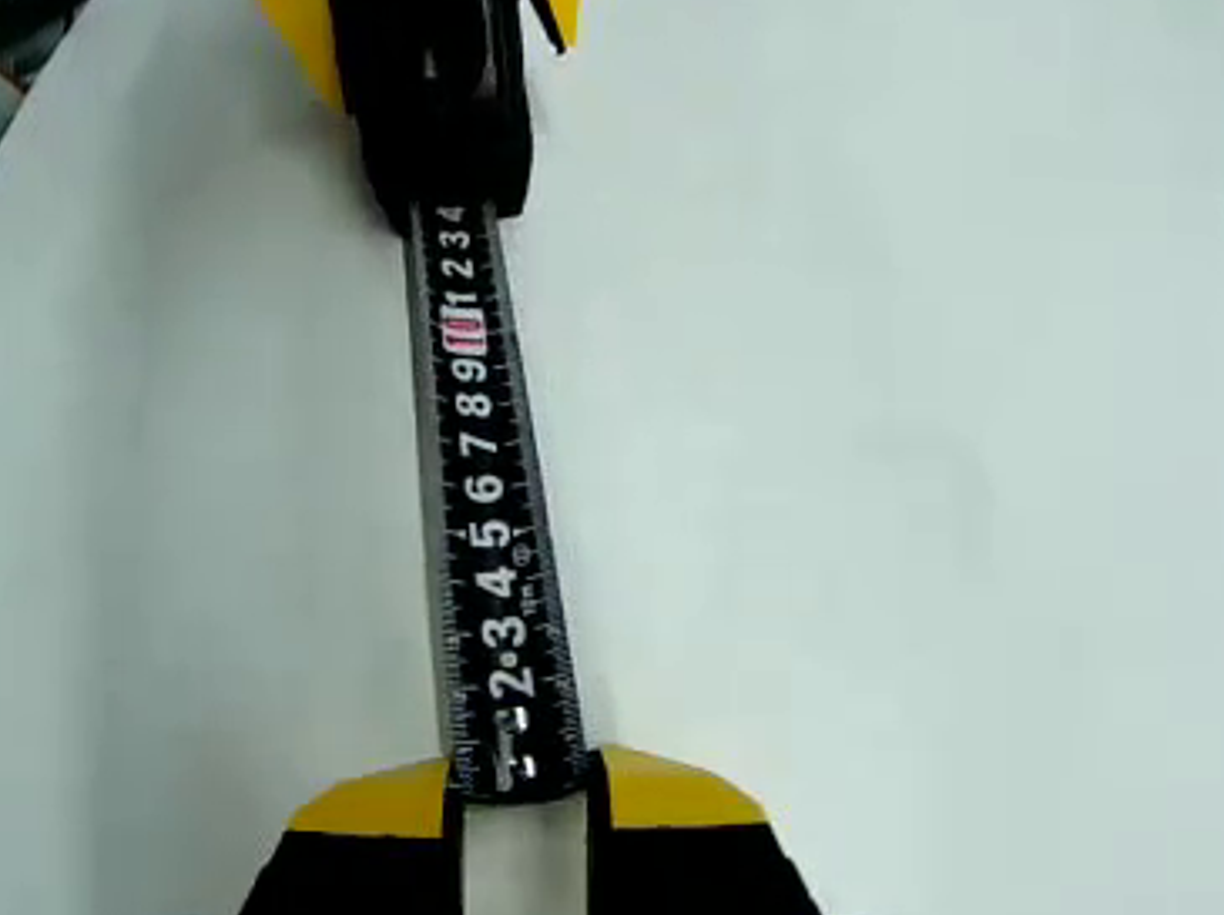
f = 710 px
The span of the tape measure seen at <518, 752> from edge to edge is 23 mm.
In this image, the depth of the tape measure seen at <518, 752> is roughly 111 mm.
